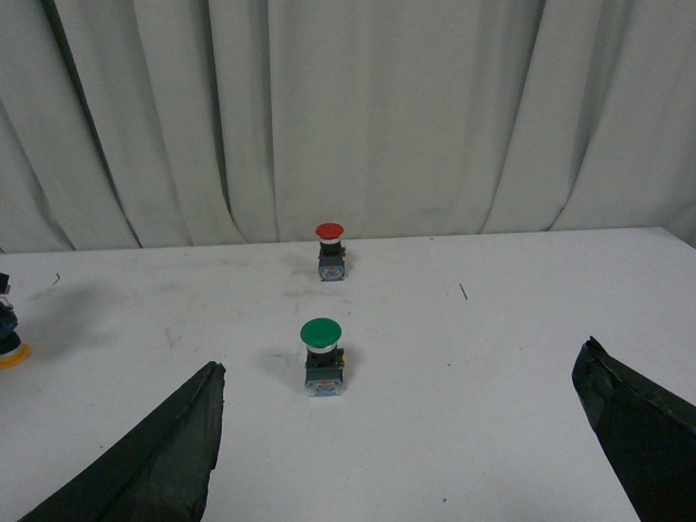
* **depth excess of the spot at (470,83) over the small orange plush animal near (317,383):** small orange plush animal not visible
* **can see the yellow button:** YES
* **the spot at (583,209) range from camera:** 69.5 cm
